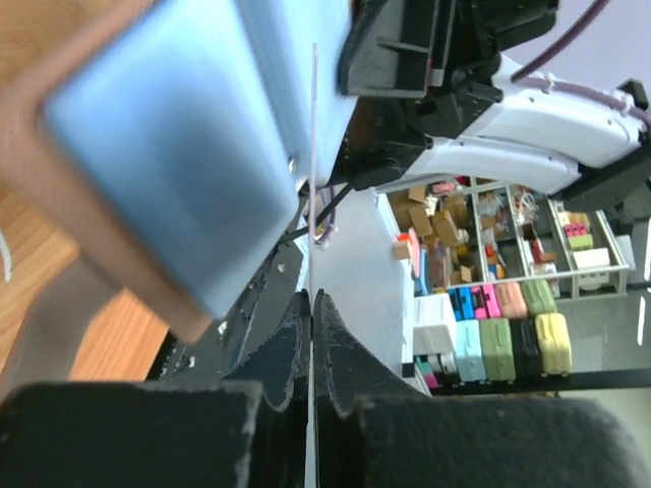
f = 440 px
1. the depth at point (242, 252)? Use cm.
That's 15.1 centimeters.
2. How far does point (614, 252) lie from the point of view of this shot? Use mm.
Maybe 4199 millimeters.
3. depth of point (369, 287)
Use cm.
It's about 71.0 centimeters away.
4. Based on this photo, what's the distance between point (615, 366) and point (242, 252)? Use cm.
Estimated: 468.3 centimeters.
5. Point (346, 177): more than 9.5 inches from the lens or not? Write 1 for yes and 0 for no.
1
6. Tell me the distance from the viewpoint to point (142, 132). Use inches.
Approximately 3.9 inches.
